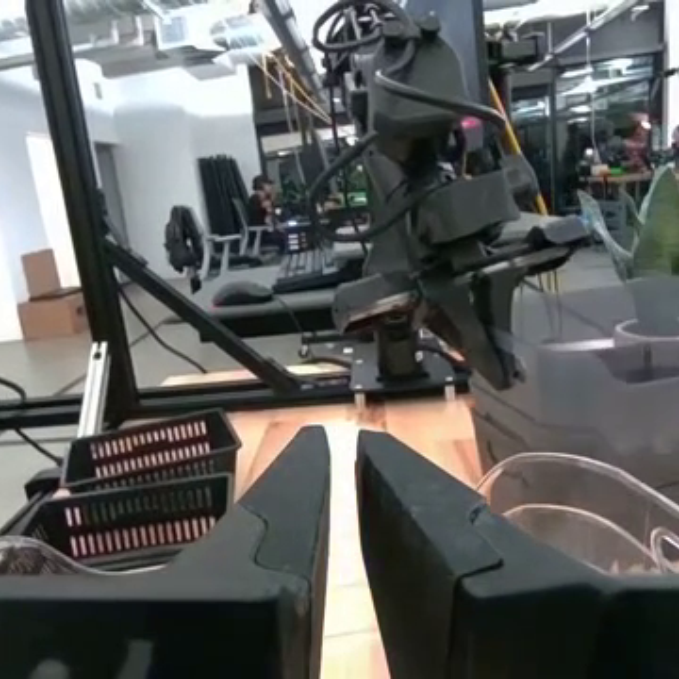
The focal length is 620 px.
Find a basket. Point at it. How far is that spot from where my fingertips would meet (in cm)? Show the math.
Where the fingertips would meet: pixel (352, 447), depth ~ 10.9 cm
Basket: pixel (174, 449), depth ~ 62.8 cm
Ahead = object depth - fingertip depth = 62.8 - 10.9 = 51.9 cm
Right of the fingertips ~ -13.1 cm
Down from the fingertips ~ 9.1 cm
Total distance = sqrt(ahead**2 + right**2 + down**2) = sqrt(51.9**2 + (-13.1)**2 + 9.1**2) = 54.3 cm
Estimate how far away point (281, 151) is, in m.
4.563
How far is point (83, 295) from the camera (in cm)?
78.2
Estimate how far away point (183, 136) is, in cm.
480.2
